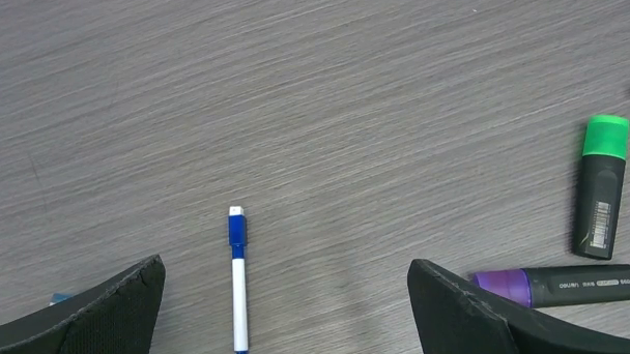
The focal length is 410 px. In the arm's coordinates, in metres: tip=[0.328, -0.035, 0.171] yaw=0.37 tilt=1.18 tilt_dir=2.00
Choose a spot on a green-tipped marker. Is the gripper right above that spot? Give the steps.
Green-tipped marker: at (601, 186)
Spot straight below the gripper: (320, 302)
Error right in the image ≈ 0.200 m
Error up in the image ≈ 0.075 m
Image right, in the arm's axes = (cos(yaw), sin(yaw)) = (cos(0.37), sin(0.37)) = (0.932, 0.362)
Image up, in the arm's axes = (-sin(yaw), cos(yaw)) = (-0.362, 0.932)
Move = error right × image right + error up × image up = 0.200 × (0.932, 0.362) + 0.075 × (-0.362, 0.932) = (0.159, 0.142) m
New position = tip + move = (0.328, -0.035) + (0.159, 0.142) = (0.487, 0.107) m
Distance to move = √(0.159² + 0.142²) = 0.213 m
Lined up (within 0.02 m)? 0.213 ≥ 0.02, so no
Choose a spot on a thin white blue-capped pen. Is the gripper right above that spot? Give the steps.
Thin white blue-capped pen: at (238, 282)
Spot straight below the gripper: (320, 302)
Error right in the image ≈ -0.059 m
Error up in the image ≈ 0.016 m
Image right, in the arm's axes = (cos(yaw), sin(yaw)) = (cos(0.37), sin(0.37)) = (0.932, 0.362)
Image up, in the arm's axes = (-sin(yaw), cos(yaw)) = (-0.362, 0.932)
Move = error right × image right + error up × image up = -0.059 × (0.932, 0.362) + 0.016 × (-0.362, 0.932) = (-0.061, -0.006) m
New position = tip + move = (0.328, -0.035) + (-0.061, -0.006) = (0.267, -0.041) m
Distance to move = √((-0.061)² + (-0.006)²) = 0.061 m
Lined up (within 0.02 m)? 0.061 ≥ 0.02, so no
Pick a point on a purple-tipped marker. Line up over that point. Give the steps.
Purple-tipped marker: at (557, 285)
Spot straight below the gripper: (320, 302)
Error right in the image ≈ 0.160 m
Error up in the image ≈ 0.008 m
Image right, in the arm's axes = (cos(yaw), sin(yaw)) = (cos(0.37), sin(0.37)) = (0.932, 0.362)
Image up, in the arm's axes = (-sin(yaw), cos(yaw)) = (-0.362, 0.932)
Move = error right × image right + error up × image up = 0.160 × (0.932, 0.362) + 0.008 × (-0.362, 0.932) = (0.146, 0.065) m
New position = tip + move = (0.328, -0.035) + (0.146, 0.065) = (0.474, 0.030) m
Distance to move = √(0.146² + 0.065²) = 0.160 m
Lined up before the move (within 0.02 m)? 0.160 ≥ 0.02, so no
